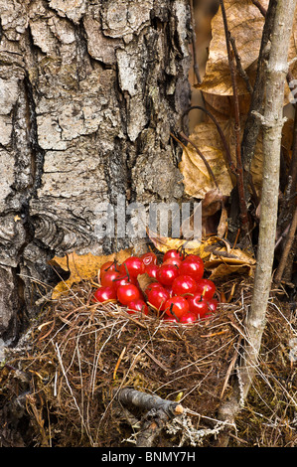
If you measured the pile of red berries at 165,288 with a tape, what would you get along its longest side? I make the pile of red berries at 165,288 about 6.4cm.
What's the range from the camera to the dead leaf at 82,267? It's 41.9cm away.
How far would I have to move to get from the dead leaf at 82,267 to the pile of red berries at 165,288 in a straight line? Looks like 5.3cm.
